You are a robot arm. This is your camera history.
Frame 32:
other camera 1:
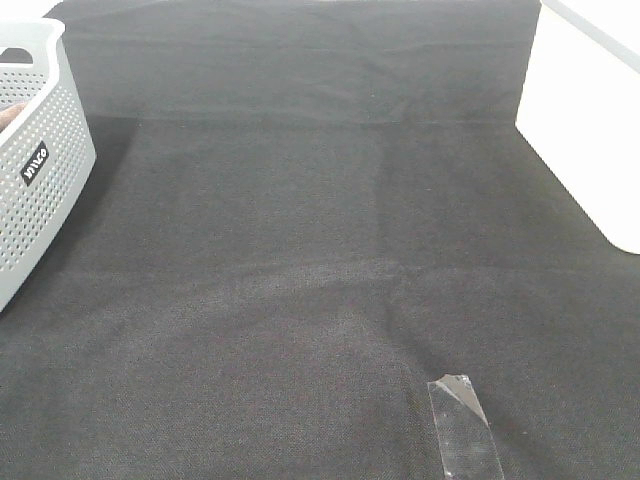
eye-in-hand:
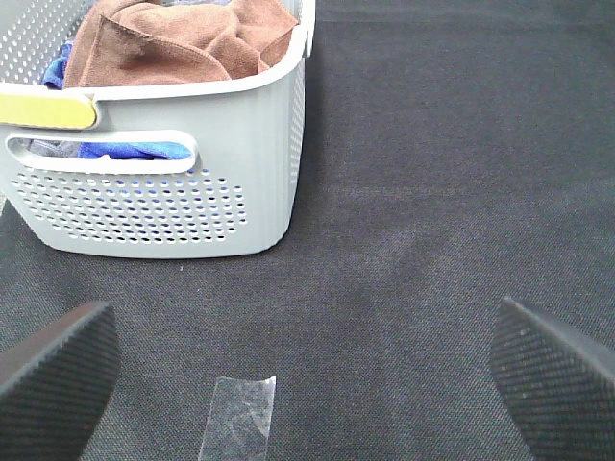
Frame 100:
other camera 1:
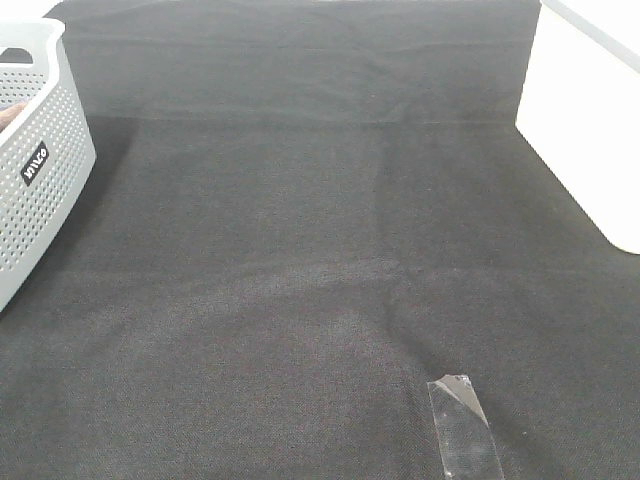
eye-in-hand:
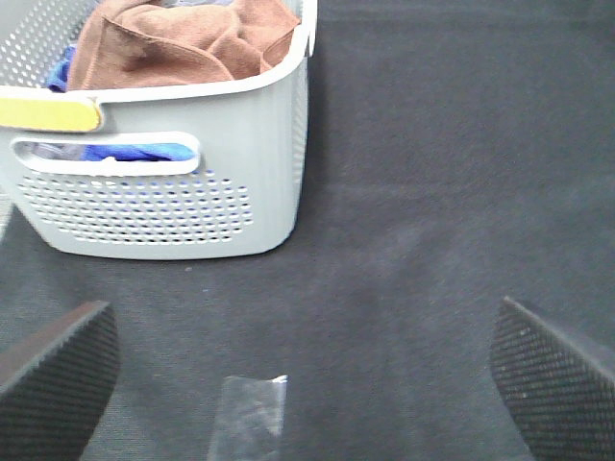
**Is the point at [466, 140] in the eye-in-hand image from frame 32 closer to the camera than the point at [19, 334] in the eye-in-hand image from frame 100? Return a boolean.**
false

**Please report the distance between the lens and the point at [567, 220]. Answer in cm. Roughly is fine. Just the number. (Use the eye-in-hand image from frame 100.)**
45

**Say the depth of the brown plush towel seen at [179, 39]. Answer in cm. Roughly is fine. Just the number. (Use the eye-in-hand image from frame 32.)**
48

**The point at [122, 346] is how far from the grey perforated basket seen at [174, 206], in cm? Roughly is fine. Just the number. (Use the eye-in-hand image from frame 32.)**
12

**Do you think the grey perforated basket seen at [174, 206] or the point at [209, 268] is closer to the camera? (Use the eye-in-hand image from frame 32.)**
grey perforated basket seen at [174, 206]

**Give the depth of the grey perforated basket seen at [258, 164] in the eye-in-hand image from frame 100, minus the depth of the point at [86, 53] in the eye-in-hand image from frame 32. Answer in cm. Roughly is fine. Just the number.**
-11

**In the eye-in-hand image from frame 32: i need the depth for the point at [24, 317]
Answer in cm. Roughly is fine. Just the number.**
39

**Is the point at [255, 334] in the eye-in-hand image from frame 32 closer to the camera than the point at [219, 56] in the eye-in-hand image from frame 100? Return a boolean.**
true

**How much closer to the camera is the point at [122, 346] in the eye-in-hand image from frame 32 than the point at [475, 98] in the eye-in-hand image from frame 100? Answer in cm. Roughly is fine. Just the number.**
20

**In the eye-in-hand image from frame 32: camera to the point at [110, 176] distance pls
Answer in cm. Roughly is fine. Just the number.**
33

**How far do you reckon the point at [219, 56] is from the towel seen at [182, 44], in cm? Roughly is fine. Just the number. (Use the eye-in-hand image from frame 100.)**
3

